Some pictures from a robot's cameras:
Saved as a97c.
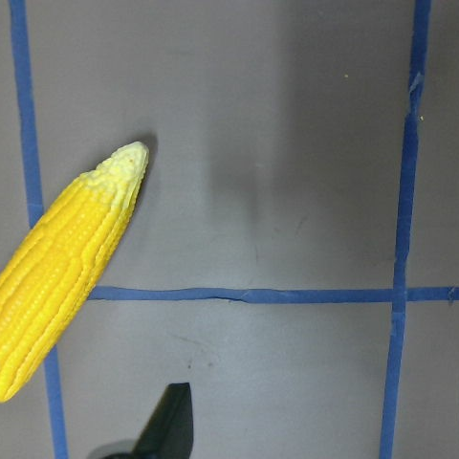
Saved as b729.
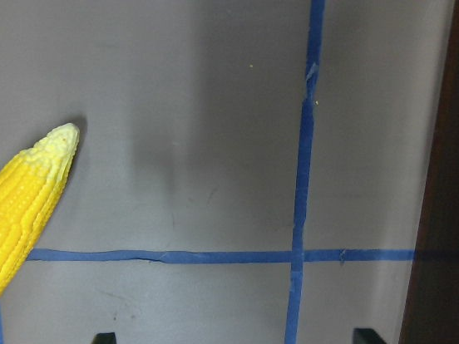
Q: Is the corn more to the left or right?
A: left
